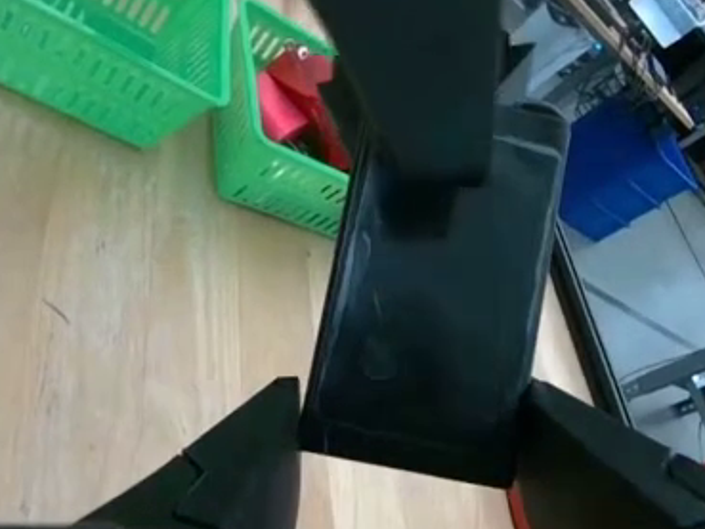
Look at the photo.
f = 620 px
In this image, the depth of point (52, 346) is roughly 23 cm.
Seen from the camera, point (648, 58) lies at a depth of 265 cm.
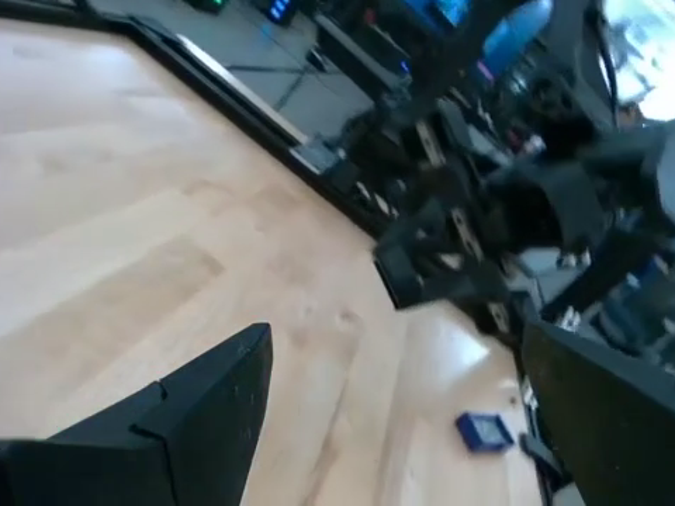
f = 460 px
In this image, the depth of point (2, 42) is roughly 44 cm.
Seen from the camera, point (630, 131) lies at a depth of 32 cm.
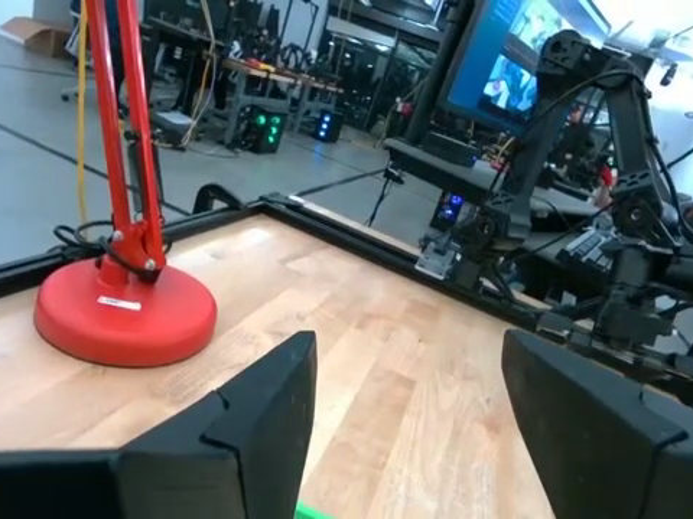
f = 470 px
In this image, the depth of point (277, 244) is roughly 71 cm.
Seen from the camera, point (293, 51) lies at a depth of 541 cm.
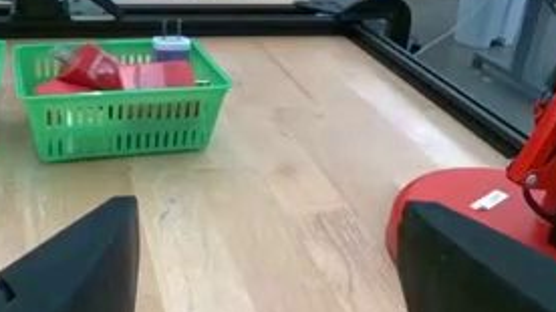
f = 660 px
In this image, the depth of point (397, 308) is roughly 37 cm.
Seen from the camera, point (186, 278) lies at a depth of 36 cm.
